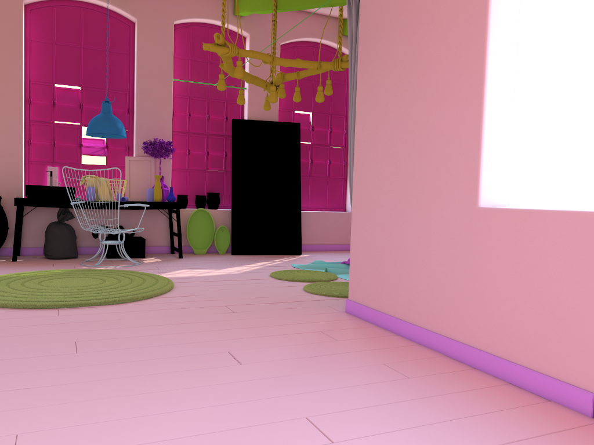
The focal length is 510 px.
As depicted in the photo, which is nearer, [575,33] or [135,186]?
[575,33]

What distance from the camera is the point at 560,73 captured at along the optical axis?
3266mm

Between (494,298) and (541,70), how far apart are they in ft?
4.85

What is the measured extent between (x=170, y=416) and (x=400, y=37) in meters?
2.90

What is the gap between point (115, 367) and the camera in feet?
9.09

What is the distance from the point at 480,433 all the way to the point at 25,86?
24.7 feet

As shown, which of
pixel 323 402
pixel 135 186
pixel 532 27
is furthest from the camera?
pixel 135 186

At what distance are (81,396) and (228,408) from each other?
2.28ft

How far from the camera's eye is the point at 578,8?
10.8 ft

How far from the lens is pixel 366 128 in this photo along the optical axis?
4040mm

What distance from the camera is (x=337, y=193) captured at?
954 centimetres

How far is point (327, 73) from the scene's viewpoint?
9.29 m

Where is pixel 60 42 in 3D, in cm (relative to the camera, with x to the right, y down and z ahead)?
(-343, -270, 747)

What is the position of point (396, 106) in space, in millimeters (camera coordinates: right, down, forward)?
(713, -876, 3685)

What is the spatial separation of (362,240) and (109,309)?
209 centimetres

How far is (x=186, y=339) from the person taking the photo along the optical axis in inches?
131

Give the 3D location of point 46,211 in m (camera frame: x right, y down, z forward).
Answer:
(-3.58, -0.25, 7.35)

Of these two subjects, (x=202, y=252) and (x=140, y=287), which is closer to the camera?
(x=140, y=287)

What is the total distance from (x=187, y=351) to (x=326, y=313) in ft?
4.80

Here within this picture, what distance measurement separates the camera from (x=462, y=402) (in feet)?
7.99

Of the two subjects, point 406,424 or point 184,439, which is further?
point 406,424

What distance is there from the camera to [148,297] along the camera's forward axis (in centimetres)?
459

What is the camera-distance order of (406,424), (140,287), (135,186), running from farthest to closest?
1. (135,186)
2. (140,287)
3. (406,424)
